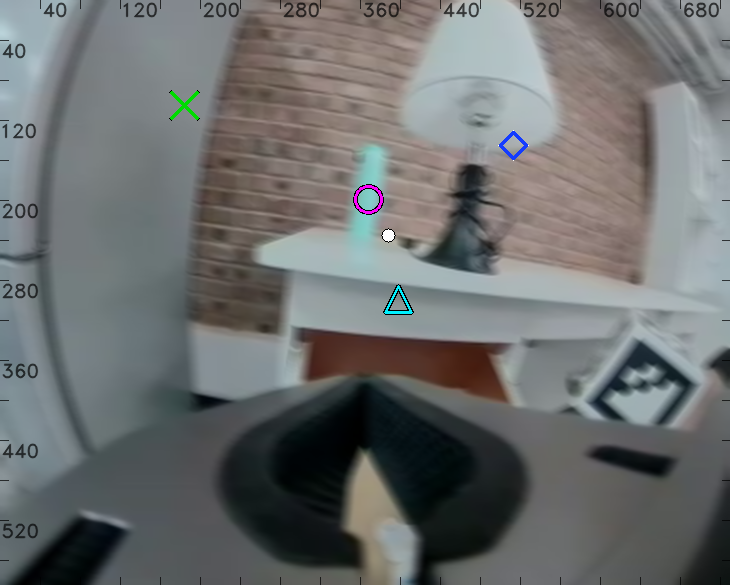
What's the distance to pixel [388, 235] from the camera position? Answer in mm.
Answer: It's about 809 mm away.
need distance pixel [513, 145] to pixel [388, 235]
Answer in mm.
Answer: I get 534 mm.
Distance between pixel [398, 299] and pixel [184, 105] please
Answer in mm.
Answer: 651 mm or so.
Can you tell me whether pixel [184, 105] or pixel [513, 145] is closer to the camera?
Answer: Pixel [513, 145], by the look of it.
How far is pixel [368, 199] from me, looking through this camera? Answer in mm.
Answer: Roughly 561 mm from the viewpoint.
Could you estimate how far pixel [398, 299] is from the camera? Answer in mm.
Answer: 282 mm or so.
